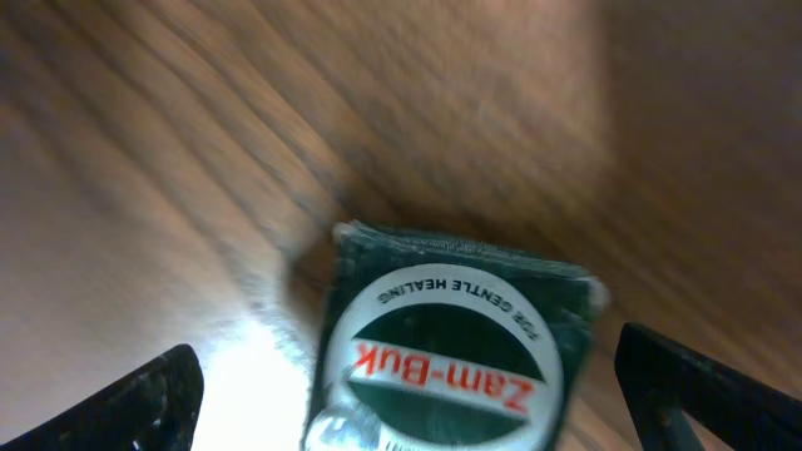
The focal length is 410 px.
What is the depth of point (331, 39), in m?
0.12
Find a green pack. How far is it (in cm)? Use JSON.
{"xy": [460, 317], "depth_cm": 9.7}
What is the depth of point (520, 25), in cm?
11.5
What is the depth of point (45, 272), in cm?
13.0
